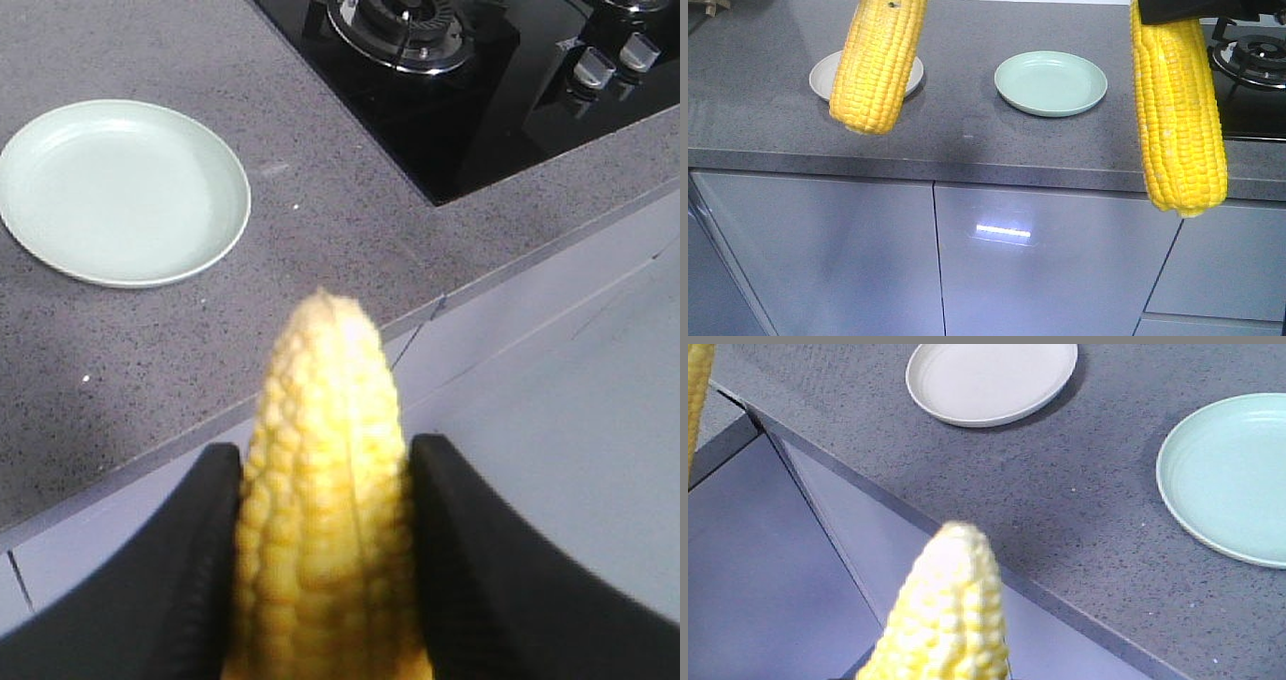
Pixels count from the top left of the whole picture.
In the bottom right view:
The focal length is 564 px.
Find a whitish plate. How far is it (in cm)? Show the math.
Location: (991, 371)
Opposite edges: (905, 376), (1071, 376)
Size in pixels = 1071 - 905 = 166 px
True size ≈ 19.3 cm
Depth = focal length · true size / size in pixels = 564 · 19.3 / 166 = 65.6 cm
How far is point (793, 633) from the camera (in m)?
1.090
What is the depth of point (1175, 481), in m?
0.537
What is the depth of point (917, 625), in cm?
10.7
